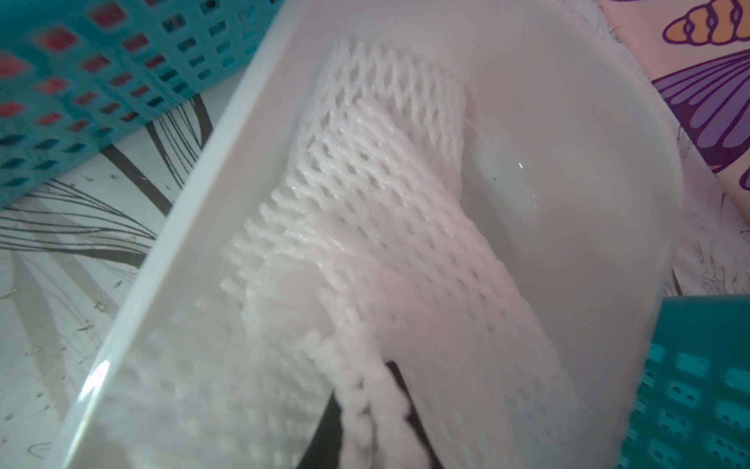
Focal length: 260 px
What's the approach-axis offset to the teal basket at (100,64) from the fingertips?
A. 3.1 centimeters
B. 1.6 centimeters
A
How far must I translate sideways so my jaws align with the teal basket at (100,64)?
A. left 8.4 centimeters
B. right 8.4 centimeters
A
Is the white plastic tray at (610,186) left or right of the robot hand?
A. right
B. left
A
If the end effector travels 12 centimeters straight along where it's pointed, does it stop short of the white plastic tray?
A. No
B. Yes
A
In camera terms, does the TCP go up or down to point at the teal basket at (100,64)?
A. down
B. up
B
